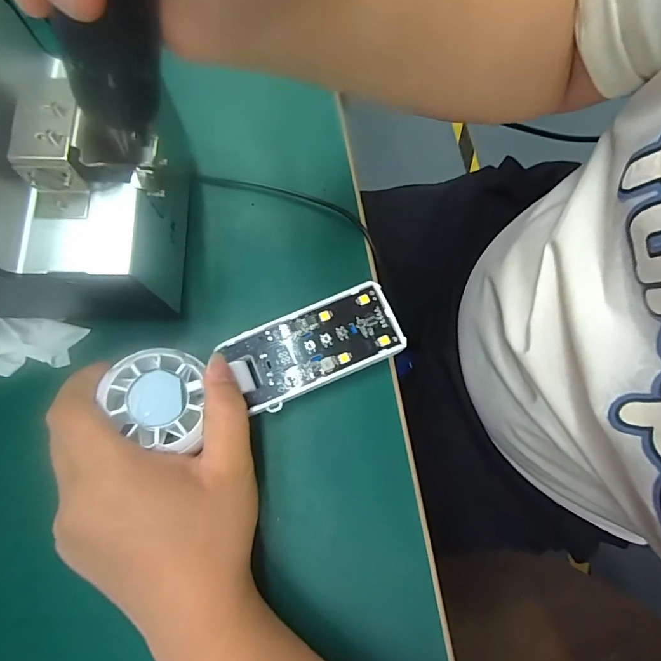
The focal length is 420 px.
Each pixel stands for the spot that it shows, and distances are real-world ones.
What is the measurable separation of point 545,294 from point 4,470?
0.907m

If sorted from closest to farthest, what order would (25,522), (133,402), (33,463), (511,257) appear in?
1. (133,402)
2. (511,257)
3. (25,522)
4. (33,463)

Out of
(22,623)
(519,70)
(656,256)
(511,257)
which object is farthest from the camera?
(22,623)

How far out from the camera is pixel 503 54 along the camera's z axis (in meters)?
0.241

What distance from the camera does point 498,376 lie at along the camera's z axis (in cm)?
34.4

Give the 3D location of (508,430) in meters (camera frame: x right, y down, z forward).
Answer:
(0.149, 0.084, 0.360)

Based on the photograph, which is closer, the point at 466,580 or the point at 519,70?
the point at 519,70

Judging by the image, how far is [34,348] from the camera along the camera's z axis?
0.256 metres

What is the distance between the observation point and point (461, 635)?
541 millimetres

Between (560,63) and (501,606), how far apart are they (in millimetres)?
646

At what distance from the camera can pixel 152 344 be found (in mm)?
275

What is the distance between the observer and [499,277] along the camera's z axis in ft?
1.153

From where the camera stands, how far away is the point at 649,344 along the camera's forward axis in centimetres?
24.6

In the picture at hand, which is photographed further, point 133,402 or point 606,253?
point 606,253

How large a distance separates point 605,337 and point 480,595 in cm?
50.1

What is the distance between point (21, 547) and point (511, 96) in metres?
0.875

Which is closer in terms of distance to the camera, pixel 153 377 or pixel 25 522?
pixel 153 377

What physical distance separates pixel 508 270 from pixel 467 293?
0.056 metres

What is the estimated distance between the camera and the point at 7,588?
605 mm

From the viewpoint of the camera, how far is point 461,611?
22.63 inches

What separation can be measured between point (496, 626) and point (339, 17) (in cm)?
68.5

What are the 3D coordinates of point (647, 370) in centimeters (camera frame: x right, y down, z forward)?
(17.7, 2.2, 24.4)

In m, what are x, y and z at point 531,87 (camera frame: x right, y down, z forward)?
(0.127, -0.154, 0.270)
